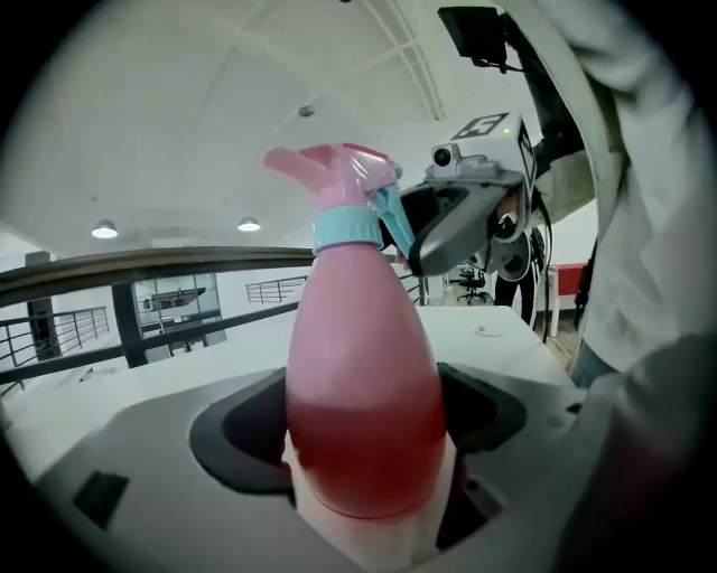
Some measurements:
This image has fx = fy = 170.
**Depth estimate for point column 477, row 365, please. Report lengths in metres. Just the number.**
0.209

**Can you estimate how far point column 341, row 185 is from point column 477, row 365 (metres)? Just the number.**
0.283

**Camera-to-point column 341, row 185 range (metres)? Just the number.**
0.074

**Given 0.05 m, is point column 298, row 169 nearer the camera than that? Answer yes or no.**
No

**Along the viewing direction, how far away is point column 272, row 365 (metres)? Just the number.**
0.292

